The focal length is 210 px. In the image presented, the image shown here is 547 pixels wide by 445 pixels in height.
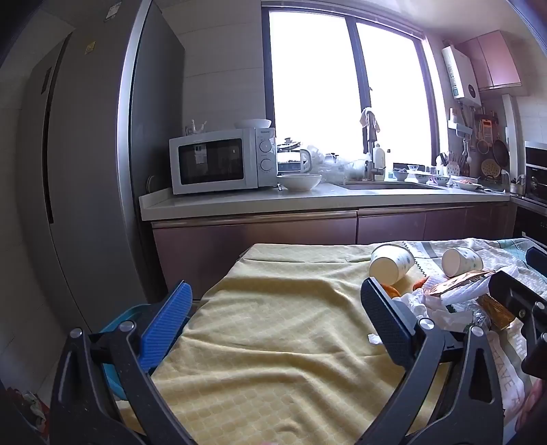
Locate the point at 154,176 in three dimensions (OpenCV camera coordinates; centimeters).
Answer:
(-48.1, -17.7, 72.4)

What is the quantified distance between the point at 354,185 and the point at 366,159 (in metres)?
0.192

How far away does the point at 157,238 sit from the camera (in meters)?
0.649

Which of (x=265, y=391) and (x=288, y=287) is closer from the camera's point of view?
(x=265, y=391)

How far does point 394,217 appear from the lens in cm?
68.7

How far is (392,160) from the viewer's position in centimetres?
123.6

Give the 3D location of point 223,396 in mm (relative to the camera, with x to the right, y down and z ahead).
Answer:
(-47, 159, 138)

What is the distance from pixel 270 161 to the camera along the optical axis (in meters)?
0.813

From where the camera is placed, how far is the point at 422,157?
1.354m

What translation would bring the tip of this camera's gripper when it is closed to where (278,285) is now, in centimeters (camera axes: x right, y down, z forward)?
(0.5, 6.4, 18.6)

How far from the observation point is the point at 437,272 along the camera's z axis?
304 millimetres

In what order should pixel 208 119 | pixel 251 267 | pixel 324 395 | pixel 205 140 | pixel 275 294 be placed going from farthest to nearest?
pixel 208 119 → pixel 205 140 → pixel 251 267 → pixel 275 294 → pixel 324 395

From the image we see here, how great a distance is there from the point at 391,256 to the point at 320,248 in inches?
7.50

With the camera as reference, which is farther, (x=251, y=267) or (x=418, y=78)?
(x=418, y=78)

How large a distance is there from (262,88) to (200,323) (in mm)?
1209

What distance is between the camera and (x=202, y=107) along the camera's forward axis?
40.78 inches

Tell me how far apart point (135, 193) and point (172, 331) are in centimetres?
69.3

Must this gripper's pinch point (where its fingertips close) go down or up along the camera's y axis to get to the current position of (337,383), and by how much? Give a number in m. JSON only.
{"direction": "down", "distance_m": 0.116}

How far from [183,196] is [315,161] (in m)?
0.711

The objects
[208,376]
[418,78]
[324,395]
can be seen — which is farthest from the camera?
[418,78]

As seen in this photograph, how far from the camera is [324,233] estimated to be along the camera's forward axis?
683 mm

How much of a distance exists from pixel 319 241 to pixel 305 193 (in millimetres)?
168

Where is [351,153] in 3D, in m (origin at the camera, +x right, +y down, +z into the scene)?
(0.467, -0.420, 1.198)

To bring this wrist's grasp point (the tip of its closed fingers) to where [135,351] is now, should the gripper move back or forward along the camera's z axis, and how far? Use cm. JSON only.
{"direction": "back", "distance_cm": 7.8}

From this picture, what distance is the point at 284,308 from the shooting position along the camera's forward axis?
0.274 m

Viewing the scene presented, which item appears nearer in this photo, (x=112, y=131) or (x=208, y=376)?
(x=208, y=376)

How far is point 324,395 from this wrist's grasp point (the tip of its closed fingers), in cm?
12.8
